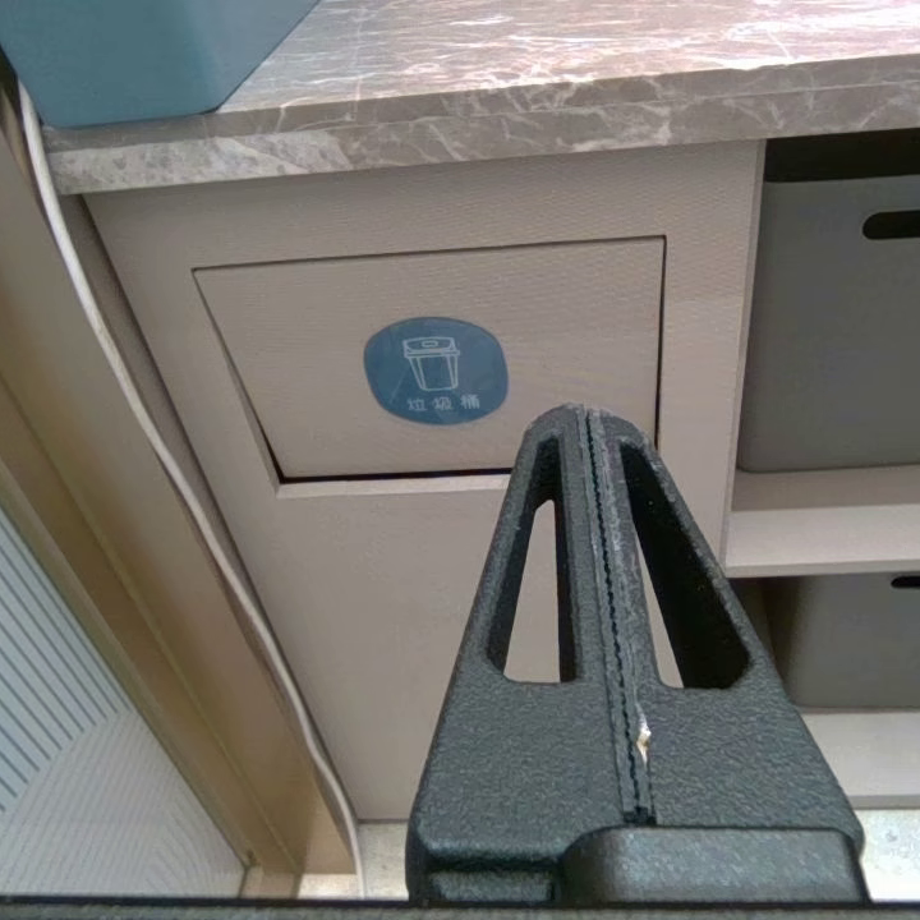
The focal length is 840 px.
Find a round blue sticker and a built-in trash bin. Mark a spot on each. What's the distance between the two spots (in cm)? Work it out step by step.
Round blue sticker: pixel (435, 359), depth ≈ 58.1 cm
Built-in trash bin: pixel (911, 215), depth ≈ 63.4 cm
Offset in the image plane ≈ 37.6 cm
Depth offset = 63.4 - 58.1 = 5.3 cm
Total distance = sqrt(offset in the image plane^2 + depth offset^2) = sqrt(37.6^2 + 5.3^2) = 38.0 cm
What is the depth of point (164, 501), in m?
0.611
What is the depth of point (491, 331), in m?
0.563
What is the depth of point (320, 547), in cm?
70.5
